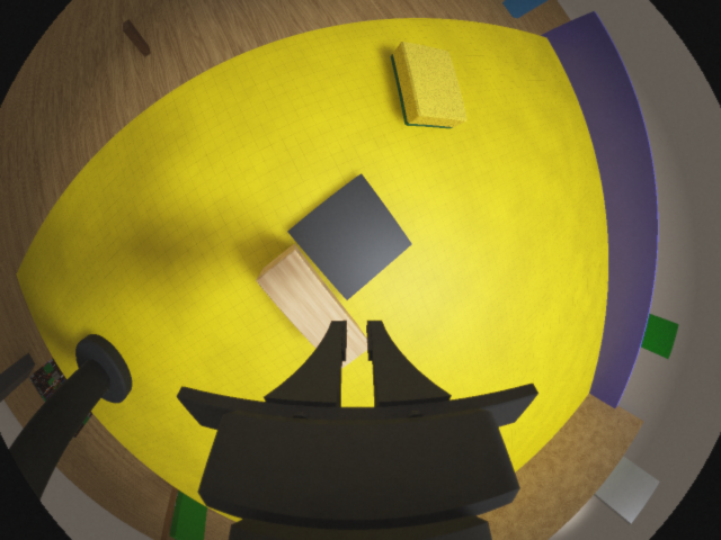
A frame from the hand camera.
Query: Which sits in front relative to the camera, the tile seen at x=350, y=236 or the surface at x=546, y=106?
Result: the tile seen at x=350, y=236
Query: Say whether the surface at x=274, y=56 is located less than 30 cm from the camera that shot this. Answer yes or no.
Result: yes
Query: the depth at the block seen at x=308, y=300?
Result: 17.3 cm
